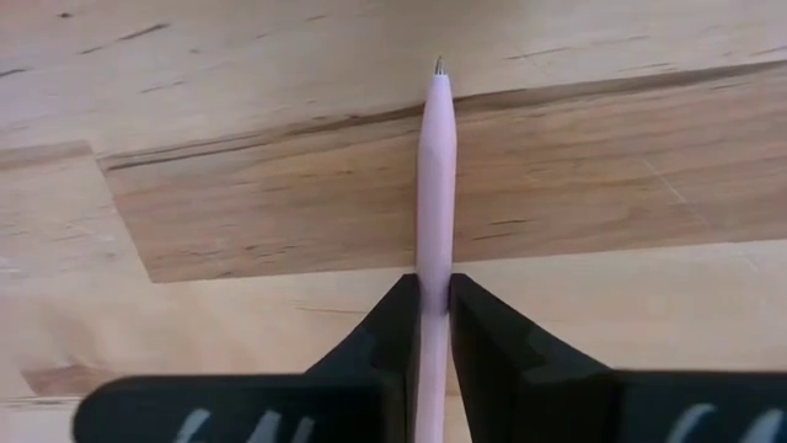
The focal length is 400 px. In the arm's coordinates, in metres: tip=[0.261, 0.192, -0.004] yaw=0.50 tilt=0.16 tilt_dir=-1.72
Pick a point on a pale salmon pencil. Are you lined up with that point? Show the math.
Pale salmon pencil: at (433, 222)
Where the gripper would land: (439, 278)
Gap right in the image: about -0.003 m
Gap up in the image: about 0.020 m
Image right, in the arm's axes = (cos(yaw), sin(yaw)) = (cos(0.50), sin(0.50)) = (0.878, 0.479)
Image up, in the arm's axes = (-sin(yaw), cos(yaw)) = (-0.479, 0.878)
Move = gap right * image right + gap up * image up = -0.003 * (0.878, 0.479) + 0.020 * (-0.479, 0.878) = (-0.012, 0.016) m
Goal = tip + move = (0.261, 0.192) + (-0.012, 0.016) = (0.249, 0.208) m
Distance to move = sqrt((-0.012)^2 + 0.016^2) = 0.02000 m
Lined up (within 0.02 m)? 0.02000 >= 0.02, so no
